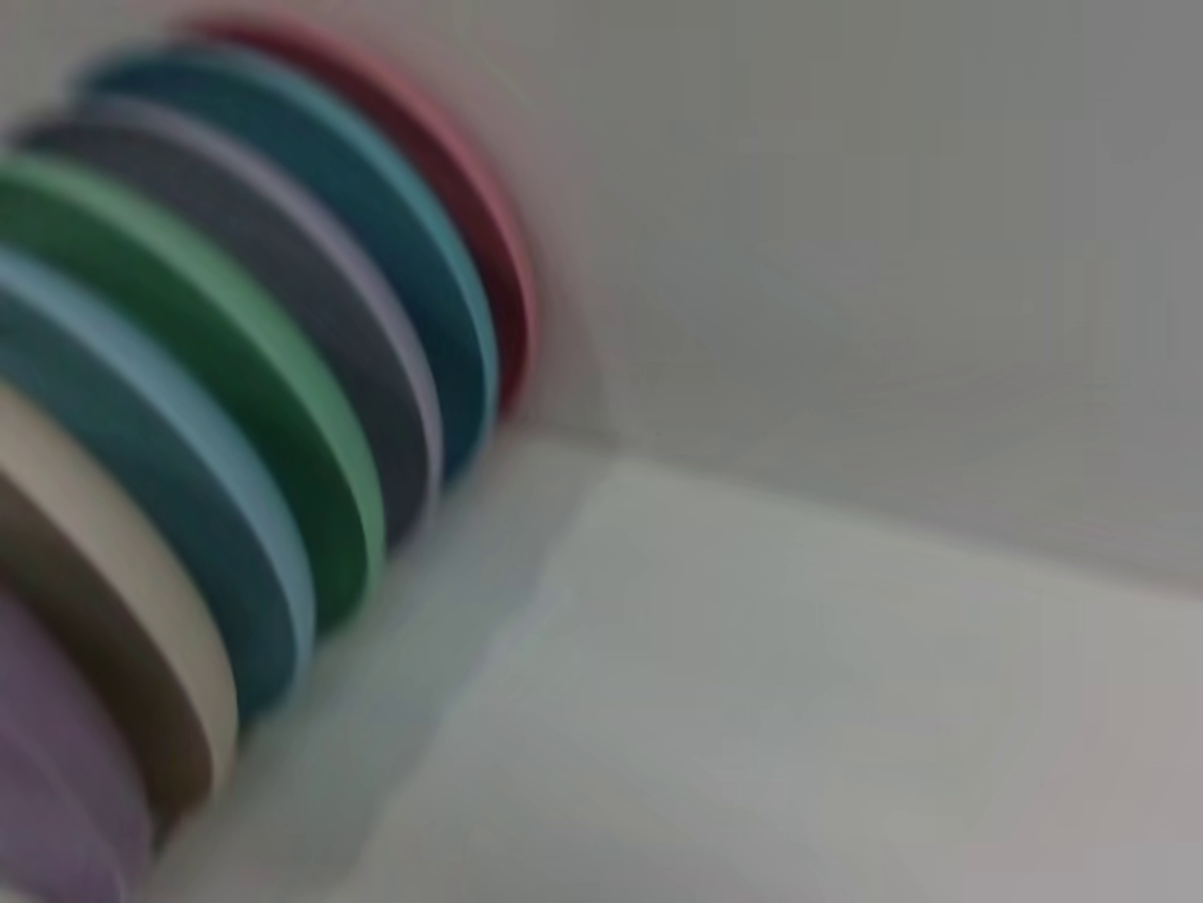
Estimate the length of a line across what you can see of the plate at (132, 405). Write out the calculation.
Real size ~ 13.4 cm
Opposite edges: (14, 252), (305, 668)
Size in pixels = sqrt((305 - 14)**2 + (668 - 252)**2) = 508 px
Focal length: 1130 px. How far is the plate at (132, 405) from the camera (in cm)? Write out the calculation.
Depth = focal length * real size / size in pixels = 1130 * 13.4 / 508 = 29.8 cm
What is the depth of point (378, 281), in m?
0.338
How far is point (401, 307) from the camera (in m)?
0.352
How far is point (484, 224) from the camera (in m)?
0.375
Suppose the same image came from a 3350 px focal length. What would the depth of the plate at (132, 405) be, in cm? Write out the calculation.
Depth = focal length * real size / size in pixels = 3350 * 13.4 / 508 = 88.4 cm
